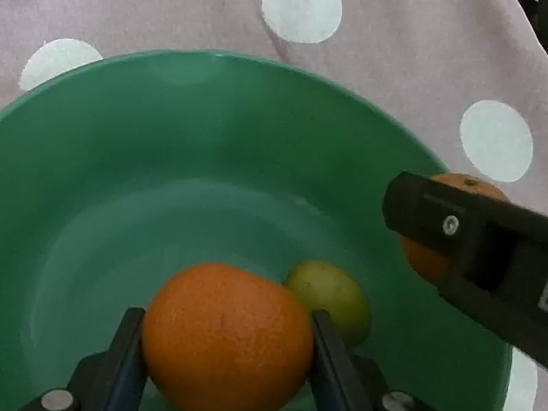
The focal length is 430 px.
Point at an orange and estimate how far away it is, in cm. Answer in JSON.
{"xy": [225, 334], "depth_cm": 9.5}
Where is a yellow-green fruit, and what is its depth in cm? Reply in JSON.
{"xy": [325, 287], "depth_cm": 17.8}
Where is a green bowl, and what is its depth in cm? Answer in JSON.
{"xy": [137, 169], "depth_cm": 21.6}
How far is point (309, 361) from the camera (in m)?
0.102
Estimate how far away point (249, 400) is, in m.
0.095
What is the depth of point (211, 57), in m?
0.192
